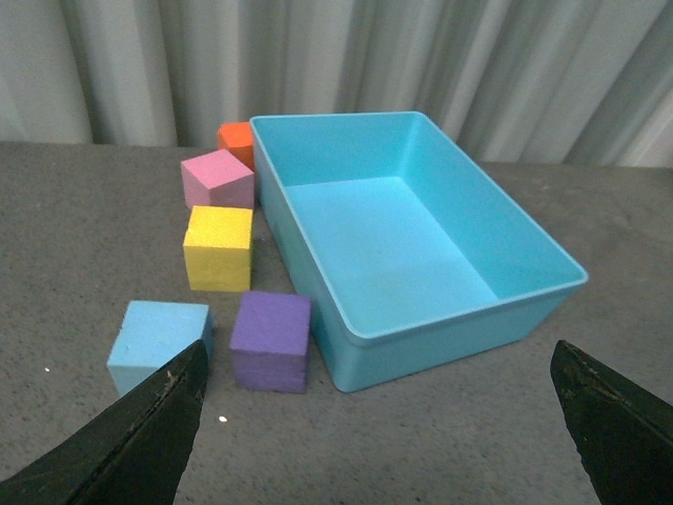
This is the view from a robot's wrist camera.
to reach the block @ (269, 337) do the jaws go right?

No

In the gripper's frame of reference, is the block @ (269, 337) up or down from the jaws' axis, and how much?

14.3 cm down

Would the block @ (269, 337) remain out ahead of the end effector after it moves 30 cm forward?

No

